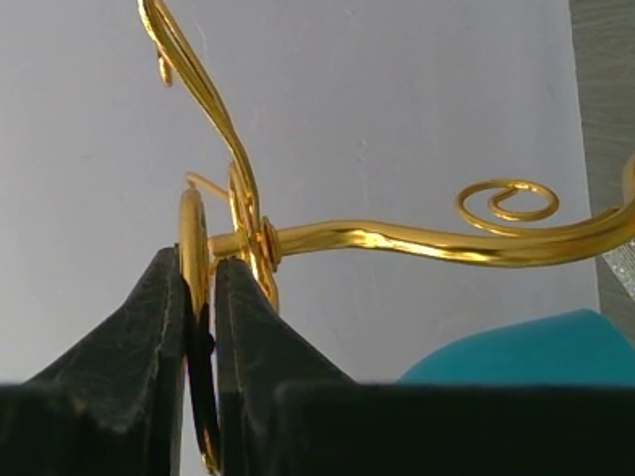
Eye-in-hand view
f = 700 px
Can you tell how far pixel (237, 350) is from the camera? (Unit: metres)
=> 0.091 metres
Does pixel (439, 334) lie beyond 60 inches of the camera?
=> no
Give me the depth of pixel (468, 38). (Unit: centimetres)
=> 65.9 centimetres
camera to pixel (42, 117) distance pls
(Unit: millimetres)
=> 590 millimetres
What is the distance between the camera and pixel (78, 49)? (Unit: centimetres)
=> 58.4 centimetres
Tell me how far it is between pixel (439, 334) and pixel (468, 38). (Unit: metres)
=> 0.284 metres
